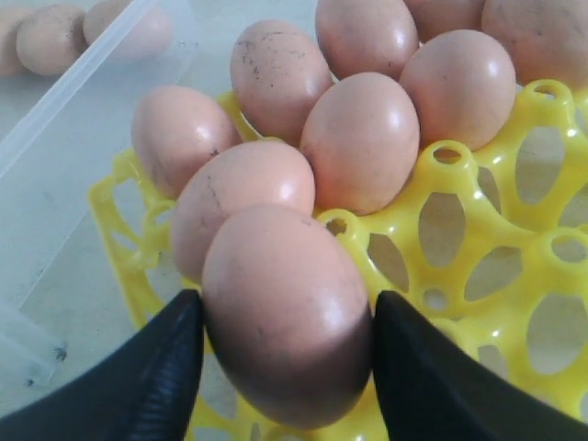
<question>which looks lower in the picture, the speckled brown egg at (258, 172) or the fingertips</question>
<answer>the fingertips</answer>
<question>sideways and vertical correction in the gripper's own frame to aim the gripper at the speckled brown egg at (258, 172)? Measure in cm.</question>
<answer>left by 1.0 centimeters and up by 3.1 centimeters</answer>
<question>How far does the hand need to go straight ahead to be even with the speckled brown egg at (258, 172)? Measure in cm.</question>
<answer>3.3 centimeters</answer>
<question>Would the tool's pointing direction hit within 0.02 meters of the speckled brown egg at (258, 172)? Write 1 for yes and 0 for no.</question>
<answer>0</answer>
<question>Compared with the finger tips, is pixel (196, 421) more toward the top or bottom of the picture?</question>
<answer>bottom</answer>
